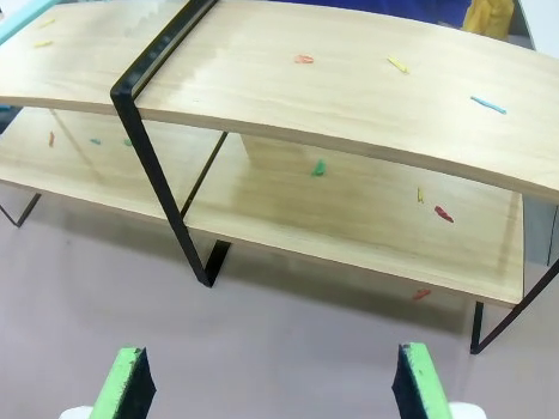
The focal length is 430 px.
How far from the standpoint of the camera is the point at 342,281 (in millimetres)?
616

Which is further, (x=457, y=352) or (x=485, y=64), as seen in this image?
(x=457, y=352)

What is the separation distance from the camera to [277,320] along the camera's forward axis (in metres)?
0.589

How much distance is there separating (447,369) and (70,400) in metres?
0.533

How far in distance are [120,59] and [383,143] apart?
0.277 m

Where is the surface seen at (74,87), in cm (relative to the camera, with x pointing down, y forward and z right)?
(-12.3, 38.6, -20.1)

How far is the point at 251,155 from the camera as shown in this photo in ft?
1.818

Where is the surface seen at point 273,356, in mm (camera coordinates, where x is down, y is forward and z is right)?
(196, 558, -7)

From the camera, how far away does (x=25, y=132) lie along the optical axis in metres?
0.630

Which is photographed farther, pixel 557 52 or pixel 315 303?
pixel 557 52

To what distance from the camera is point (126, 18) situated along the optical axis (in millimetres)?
457

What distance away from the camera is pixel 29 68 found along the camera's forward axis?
423mm

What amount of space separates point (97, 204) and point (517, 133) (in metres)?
0.483

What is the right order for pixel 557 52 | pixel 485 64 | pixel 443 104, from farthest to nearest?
pixel 557 52, pixel 485 64, pixel 443 104

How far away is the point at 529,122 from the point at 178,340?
1.665ft

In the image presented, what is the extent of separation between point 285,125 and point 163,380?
403 millimetres

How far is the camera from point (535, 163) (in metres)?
0.291

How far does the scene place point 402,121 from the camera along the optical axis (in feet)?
1.053

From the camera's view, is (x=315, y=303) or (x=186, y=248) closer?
(x=186, y=248)

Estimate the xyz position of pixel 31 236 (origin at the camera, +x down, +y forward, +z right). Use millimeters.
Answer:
(44, 703, -453)

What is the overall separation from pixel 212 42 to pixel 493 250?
37.2cm

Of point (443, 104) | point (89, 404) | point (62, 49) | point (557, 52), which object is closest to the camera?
point (443, 104)

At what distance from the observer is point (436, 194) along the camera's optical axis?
0.498 metres
